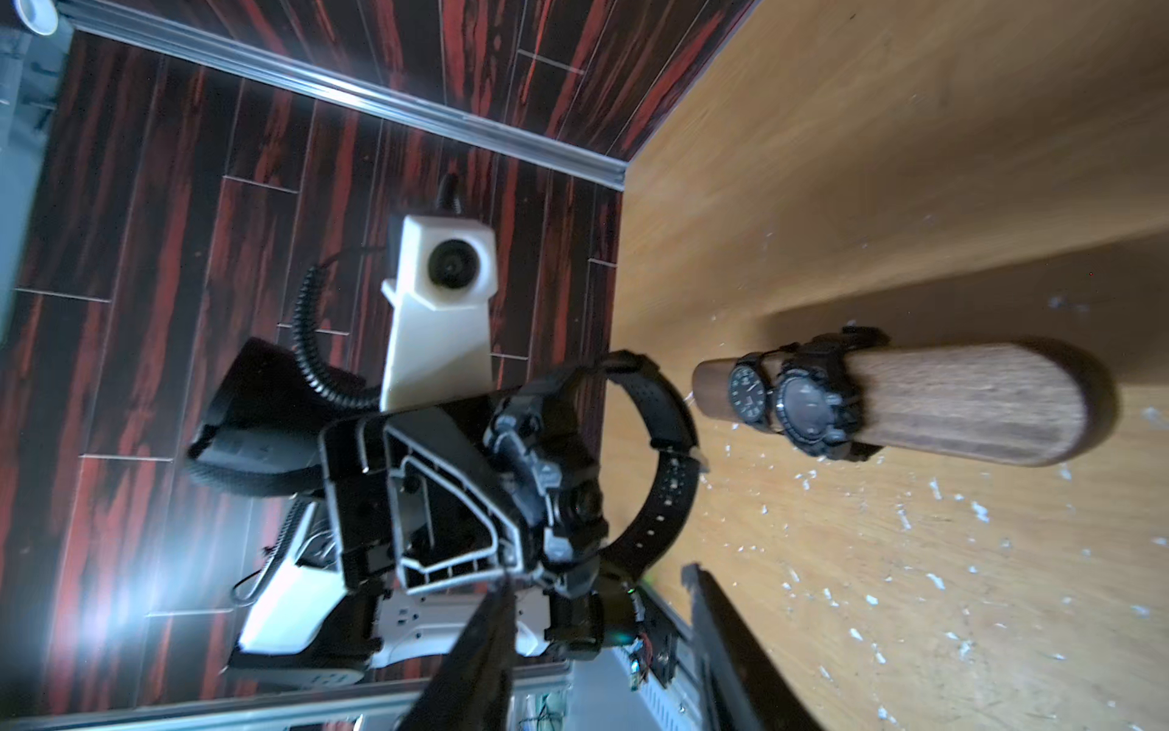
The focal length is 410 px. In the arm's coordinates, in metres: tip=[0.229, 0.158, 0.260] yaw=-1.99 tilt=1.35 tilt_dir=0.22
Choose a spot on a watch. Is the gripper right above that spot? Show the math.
Watch: pixel (817, 412)
Going straight down, the gripper lands at: (1151, 587)
Error right in the picture ≈ -0.062 m
Error up in the picture ≈ 0.081 m
Picture right, in the arm's axes = (cos(yaw), sin(yaw)) = (cos(-1.99), sin(-1.99)) = (-0.407, -0.913)
Picture up, in the arm's axes = (-sin(yaw), cos(yaw)) = (0.913, -0.407)
Move = error right × picture right + error up × picture up = -0.062 × (-0.407, -0.913) + 0.081 × (0.913, -0.407) = (0.099, 0.024) m
New position = tip + move = (0.229, 0.158) + (0.099, 0.024) = (0.328, 0.182) m
Distance to move = √(0.099² + 0.024²) = 0.102 m
Lined up (within 0.02 m)? 0.102 ≥ 0.02, so no
